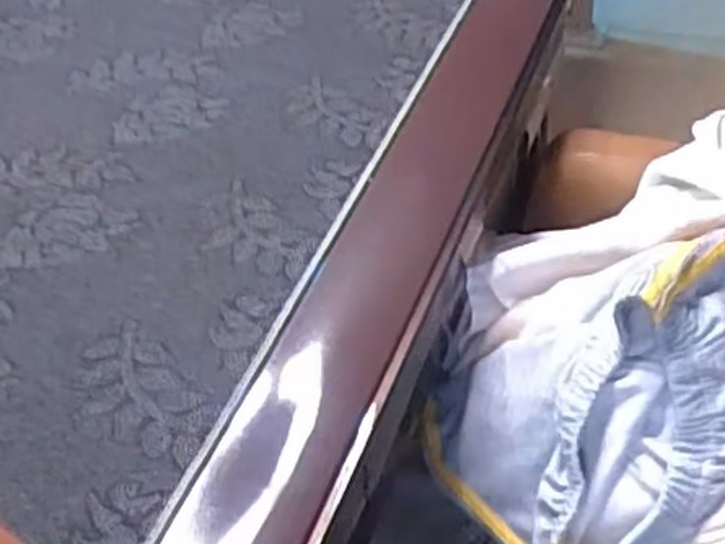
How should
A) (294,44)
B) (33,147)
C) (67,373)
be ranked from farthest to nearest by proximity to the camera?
(294,44), (33,147), (67,373)

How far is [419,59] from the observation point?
36.79 inches

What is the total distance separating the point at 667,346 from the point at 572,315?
0.312ft

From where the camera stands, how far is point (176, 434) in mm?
599

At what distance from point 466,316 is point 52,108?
0.421 metres

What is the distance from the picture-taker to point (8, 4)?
1.082m

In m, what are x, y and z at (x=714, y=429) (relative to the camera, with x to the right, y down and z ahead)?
(0.235, 0.105, 0.642)

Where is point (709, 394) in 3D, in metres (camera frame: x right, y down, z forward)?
(0.232, 0.082, 0.644)

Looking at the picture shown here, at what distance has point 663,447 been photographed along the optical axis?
0.650 metres

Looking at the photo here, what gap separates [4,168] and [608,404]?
1.763 feet

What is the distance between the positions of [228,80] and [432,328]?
1.049 ft

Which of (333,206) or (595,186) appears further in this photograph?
(595,186)

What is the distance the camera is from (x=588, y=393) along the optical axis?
665 mm

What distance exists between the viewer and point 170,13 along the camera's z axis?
1076 mm

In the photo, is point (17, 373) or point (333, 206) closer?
point (17, 373)

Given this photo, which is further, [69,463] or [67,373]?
[67,373]

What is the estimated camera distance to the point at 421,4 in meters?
1.029

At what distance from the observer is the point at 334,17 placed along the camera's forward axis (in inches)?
40.04

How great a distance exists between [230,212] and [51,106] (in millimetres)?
252

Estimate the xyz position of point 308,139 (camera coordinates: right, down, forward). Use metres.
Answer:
(-0.046, -0.114, 0.842)

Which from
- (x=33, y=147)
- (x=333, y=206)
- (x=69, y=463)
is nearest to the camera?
(x=69, y=463)

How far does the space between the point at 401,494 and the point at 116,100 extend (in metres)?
0.444

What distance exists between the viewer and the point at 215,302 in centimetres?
69.2
